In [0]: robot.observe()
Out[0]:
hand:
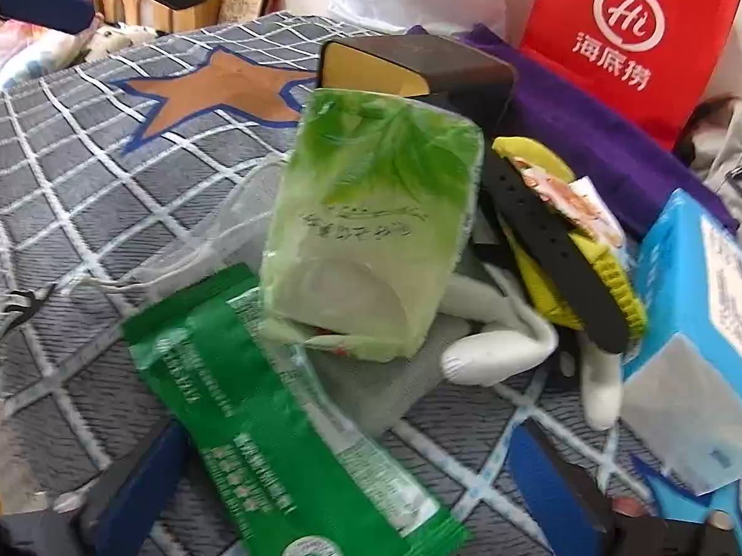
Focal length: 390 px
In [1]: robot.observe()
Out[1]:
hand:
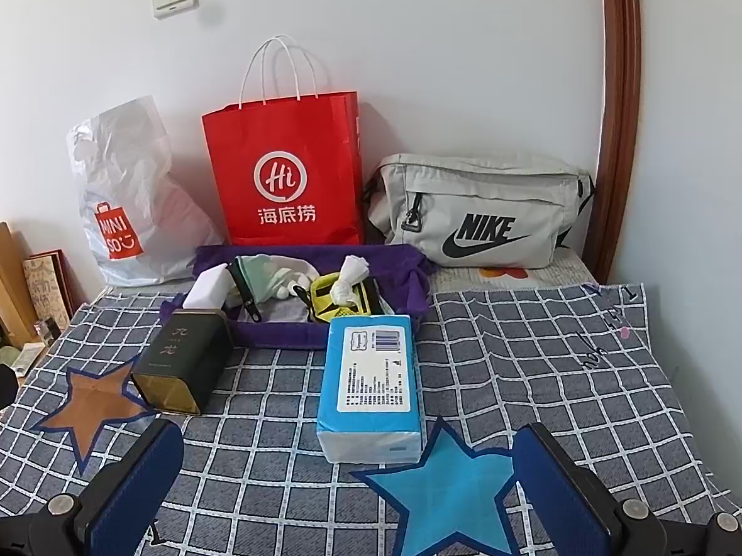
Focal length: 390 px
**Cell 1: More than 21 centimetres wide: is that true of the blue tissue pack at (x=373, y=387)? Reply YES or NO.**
NO.

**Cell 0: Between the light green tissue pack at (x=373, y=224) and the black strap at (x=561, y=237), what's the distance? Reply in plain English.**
The estimated distance from the black strap at (x=561, y=237) to the light green tissue pack at (x=373, y=224) is 6.8 centimetres.

